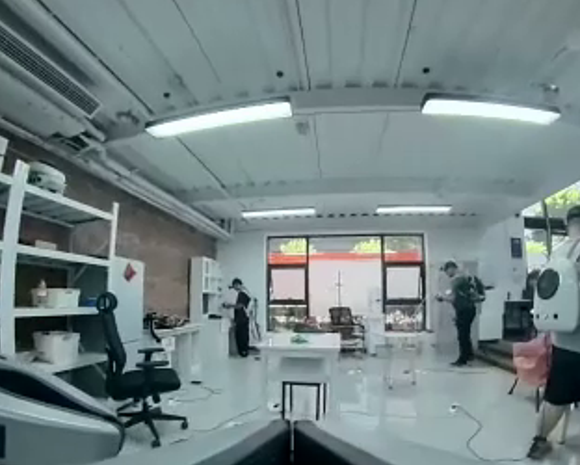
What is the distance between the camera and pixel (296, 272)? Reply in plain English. From where the picture was taken, pixel (296, 272) is about 5.13 metres away.
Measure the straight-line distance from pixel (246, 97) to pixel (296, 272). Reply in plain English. As the crow flies, pixel (246, 97) to pixel (296, 272) is 3.32 metres.
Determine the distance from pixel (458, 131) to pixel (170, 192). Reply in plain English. The distance separating pixel (458, 131) and pixel (170, 192) is roughly 4.17 metres.
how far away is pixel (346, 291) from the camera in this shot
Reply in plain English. Pixel (346, 291) has a depth from the camera of 4.93 metres.
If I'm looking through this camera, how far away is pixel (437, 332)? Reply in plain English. The distance between the lens and pixel (437, 332) is 4.58 metres.
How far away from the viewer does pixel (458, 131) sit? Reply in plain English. The picture puts pixel (458, 131) at a depth of 2.76 metres.
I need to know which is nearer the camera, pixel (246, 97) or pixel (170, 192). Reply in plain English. Of pixel (246, 97) and pixel (170, 192), the one in front from the camera's view is pixel (246, 97).
